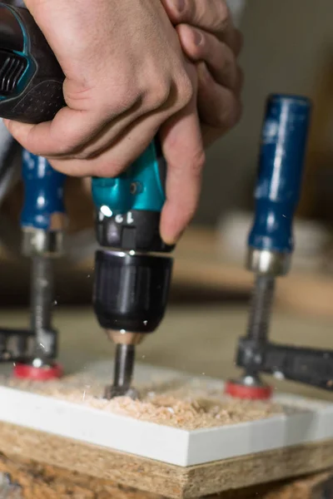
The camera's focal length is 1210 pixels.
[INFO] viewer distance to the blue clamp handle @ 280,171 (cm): 77.1
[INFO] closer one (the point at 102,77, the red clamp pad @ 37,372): point at 102,77
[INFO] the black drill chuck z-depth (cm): 67.9
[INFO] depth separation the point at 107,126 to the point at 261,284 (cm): 17.3
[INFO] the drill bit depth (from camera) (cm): 70.2
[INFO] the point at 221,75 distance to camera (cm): 70.6
